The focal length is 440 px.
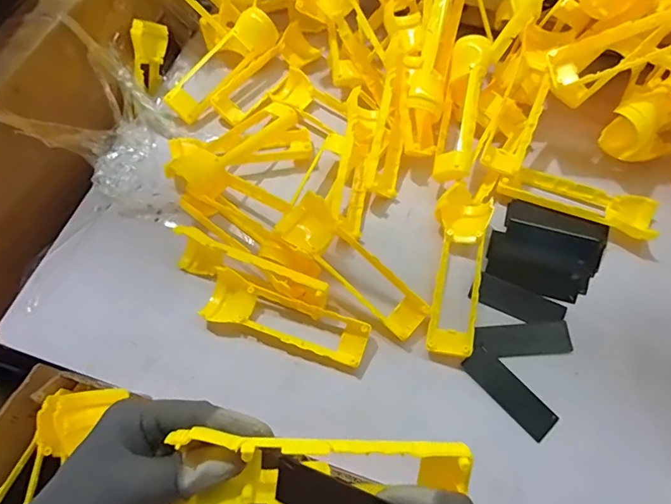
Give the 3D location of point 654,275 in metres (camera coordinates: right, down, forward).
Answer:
(0.329, 0.025, 0.444)

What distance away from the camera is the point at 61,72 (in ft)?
1.602

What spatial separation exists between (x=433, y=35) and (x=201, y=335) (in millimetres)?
397

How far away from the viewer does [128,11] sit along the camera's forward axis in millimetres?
551

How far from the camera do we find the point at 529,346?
0.415 meters

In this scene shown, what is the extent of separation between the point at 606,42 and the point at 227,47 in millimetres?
454

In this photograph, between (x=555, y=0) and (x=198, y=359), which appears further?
(x=555, y=0)

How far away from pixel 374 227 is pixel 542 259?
17.7 cm

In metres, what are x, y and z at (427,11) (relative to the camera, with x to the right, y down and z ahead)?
(0.102, -0.261, 0.488)

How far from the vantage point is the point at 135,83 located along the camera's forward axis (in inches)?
22.11

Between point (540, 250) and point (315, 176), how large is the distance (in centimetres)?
25.7

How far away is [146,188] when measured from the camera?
1.738 ft

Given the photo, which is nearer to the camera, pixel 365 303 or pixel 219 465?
pixel 219 465

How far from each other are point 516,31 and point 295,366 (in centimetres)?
42.4

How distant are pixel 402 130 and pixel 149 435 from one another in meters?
0.385

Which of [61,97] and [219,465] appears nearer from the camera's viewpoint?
[219,465]

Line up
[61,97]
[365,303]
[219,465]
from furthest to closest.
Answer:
1. [61,97]
2. [365,303]
3. [219,465]

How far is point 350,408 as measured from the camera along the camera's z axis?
0.408 meters

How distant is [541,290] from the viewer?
440 mm

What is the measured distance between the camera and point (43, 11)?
1.620 feet

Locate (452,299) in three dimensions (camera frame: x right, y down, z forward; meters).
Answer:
(0.119, 0.049, 0.443)

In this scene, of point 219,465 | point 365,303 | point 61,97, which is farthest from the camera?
point 61,97

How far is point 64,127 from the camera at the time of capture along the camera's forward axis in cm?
49.9
